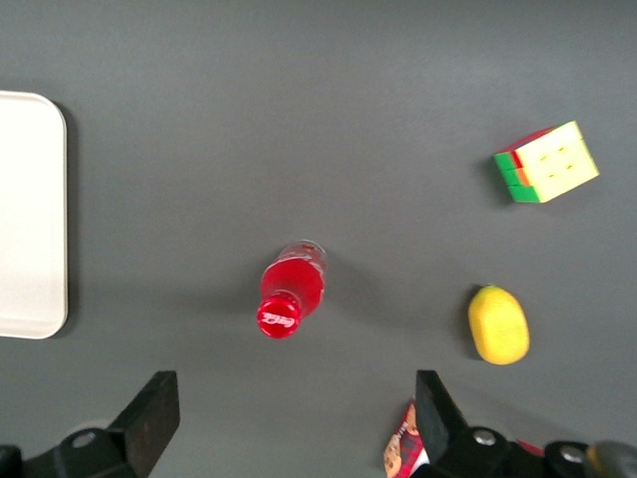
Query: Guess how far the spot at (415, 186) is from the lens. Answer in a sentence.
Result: From where the picture was taken, the spot at (415, 186) is about 17.0 inches away.
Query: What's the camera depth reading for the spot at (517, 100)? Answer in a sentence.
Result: Judging by eye, the spot at (517, 100) is 16.5 inches from the camera.
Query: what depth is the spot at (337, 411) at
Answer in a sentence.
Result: The estimated depth of the spot at (337, 411) from the camera is 18.2 inches.
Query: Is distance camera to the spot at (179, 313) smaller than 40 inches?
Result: yes
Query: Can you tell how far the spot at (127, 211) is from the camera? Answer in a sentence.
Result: The range from the camera to the spot at (127, 211) is 17.4 inches.
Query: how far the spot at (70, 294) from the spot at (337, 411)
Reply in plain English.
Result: Straight-line distance, the spot at (70, 294) to the spot at (337, 411): 13.1 inches.
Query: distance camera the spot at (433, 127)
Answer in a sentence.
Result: The distance between the lens and the spot at (433, 127) is 16.7 inches.
